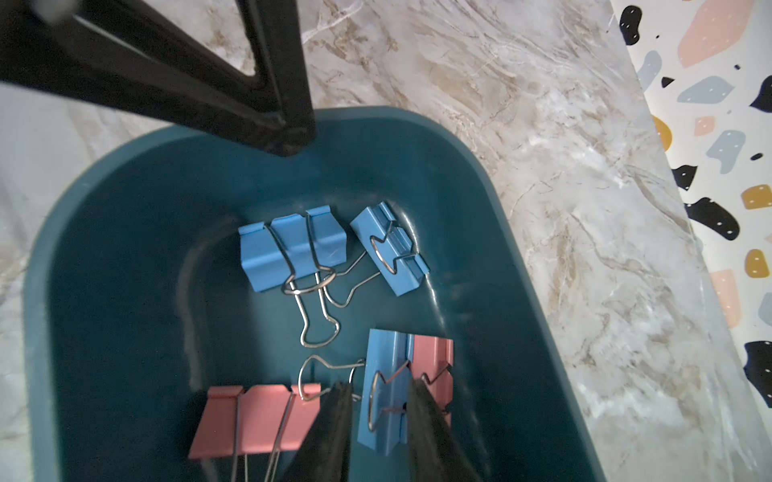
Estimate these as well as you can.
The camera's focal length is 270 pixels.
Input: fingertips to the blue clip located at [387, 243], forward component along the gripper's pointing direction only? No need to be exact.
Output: The blue clip located at [387, 243] is 7 centimetres ahead.
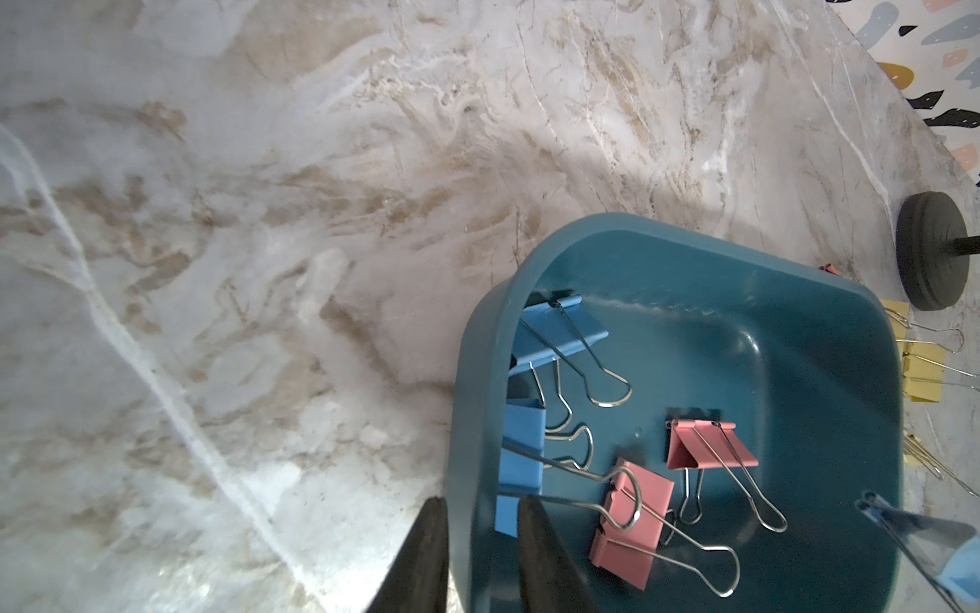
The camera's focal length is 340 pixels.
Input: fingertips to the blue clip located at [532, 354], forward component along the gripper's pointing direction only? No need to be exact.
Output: The blue clip located at [532, 354] is 7 centimetres ahead.
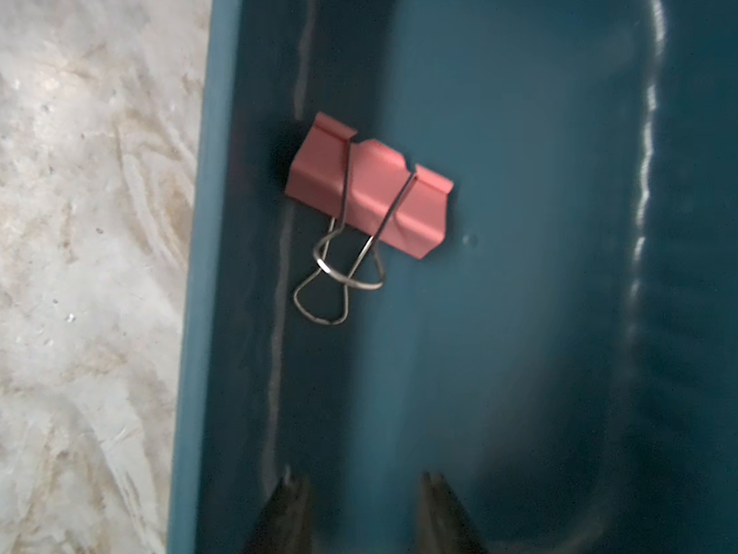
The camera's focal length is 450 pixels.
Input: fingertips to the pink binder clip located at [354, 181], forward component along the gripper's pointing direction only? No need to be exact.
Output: The pink binder clip located at [354, 181] is 7 centimetres ahead.
